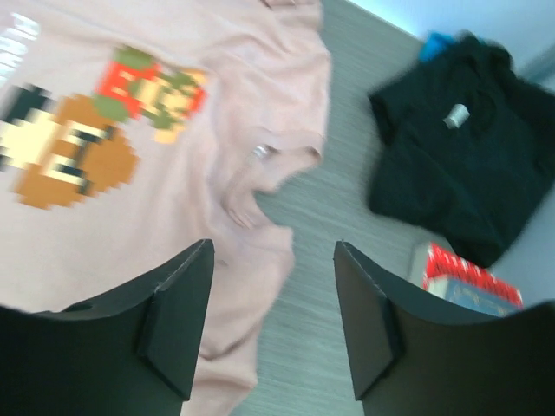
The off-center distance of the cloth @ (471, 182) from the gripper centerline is 20.6 centimetres to the right.
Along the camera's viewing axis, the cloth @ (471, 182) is 35.8 centimetres out.
